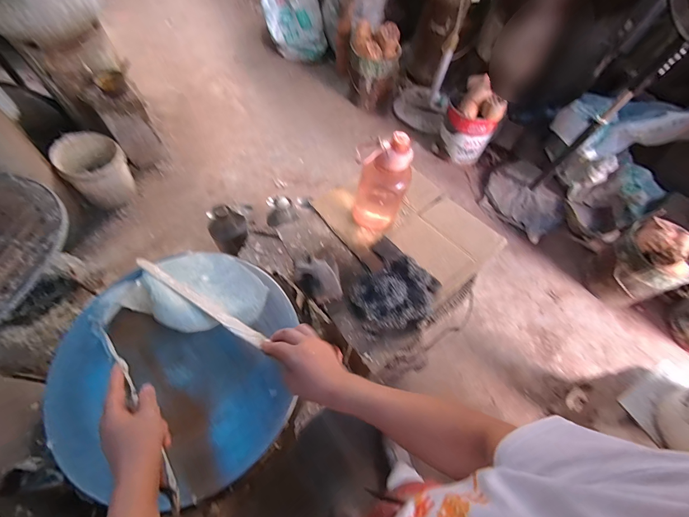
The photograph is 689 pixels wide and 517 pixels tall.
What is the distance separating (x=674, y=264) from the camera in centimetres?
124.9

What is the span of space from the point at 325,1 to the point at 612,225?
238.9cm

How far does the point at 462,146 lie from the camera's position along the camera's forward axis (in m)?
1.882

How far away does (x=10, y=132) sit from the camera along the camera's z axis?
122.3cm

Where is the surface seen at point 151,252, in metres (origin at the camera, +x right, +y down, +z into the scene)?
(-0.928, -0.028, 1.541)

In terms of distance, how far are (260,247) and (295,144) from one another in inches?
43.33

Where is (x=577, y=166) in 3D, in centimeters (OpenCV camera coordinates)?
(118.5, -46.8, 162.6)

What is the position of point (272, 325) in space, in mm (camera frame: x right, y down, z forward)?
(-122, 112, 537)

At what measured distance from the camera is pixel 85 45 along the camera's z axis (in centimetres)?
143.1

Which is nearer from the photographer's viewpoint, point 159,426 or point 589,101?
point 159,426

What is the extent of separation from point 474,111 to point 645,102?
944 mm

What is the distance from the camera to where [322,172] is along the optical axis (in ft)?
6.222

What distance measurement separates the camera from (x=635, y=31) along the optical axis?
1.505 meters

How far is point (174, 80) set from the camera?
2.175 meters

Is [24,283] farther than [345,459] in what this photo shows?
No

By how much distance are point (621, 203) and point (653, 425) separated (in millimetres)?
1201

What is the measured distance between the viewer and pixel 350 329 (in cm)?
65.9

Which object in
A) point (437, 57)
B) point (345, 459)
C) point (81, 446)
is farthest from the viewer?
point (437, 57)

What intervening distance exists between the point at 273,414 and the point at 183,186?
5.248 feet

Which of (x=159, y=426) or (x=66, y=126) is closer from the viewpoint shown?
(x=159, y=426)

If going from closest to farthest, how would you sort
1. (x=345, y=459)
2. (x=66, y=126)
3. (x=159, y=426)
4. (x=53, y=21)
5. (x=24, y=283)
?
(x=159, y=426), (x=24, y=283), (x=345, y=459), (x=53, y=21), (x=66, y=126)

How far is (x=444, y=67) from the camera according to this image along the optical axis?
207.9 centimetres

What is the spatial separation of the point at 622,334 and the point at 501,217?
77.3 cm
